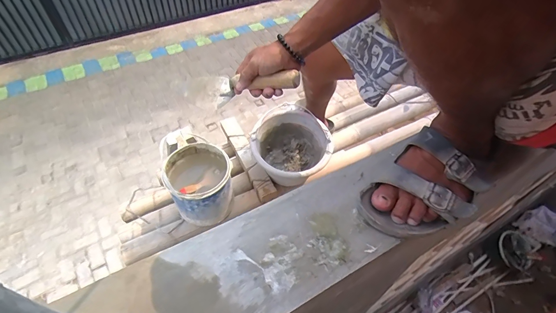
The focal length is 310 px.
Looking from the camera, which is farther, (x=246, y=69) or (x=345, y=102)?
(x=345, y=102)

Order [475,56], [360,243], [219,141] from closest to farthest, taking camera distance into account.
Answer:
[475,56] → [360,243] → [219,141]

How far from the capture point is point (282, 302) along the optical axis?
0.336m

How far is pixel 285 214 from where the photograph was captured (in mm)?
407

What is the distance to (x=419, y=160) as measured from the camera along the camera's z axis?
41.0cm

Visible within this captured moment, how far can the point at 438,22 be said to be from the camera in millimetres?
186

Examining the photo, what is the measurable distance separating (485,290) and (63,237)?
2.752m

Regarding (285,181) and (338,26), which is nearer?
(338,26)

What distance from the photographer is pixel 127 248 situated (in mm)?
869

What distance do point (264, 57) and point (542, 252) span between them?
2.350m

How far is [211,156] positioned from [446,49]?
2.525 ft

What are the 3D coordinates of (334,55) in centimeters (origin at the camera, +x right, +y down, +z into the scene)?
(12.3, -22.0, 67.4)

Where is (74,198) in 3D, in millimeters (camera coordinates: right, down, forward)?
(-1587, 326, 2415)

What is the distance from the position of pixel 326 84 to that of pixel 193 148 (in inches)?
16.13

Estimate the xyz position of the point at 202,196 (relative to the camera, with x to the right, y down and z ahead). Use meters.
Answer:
(-0.192, 0.101, 0.786)

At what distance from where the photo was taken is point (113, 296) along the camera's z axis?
337 mm

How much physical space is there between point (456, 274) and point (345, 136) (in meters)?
1.375

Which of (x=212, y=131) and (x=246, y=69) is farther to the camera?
(x=212, y=131)

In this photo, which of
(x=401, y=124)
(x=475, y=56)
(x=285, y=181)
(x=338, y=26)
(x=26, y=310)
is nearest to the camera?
(x=26, y=310)

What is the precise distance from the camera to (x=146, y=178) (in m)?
2.448

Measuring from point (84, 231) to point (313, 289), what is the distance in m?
2.420

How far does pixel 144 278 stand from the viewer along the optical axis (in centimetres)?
34.8

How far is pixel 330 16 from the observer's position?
19.05 inches
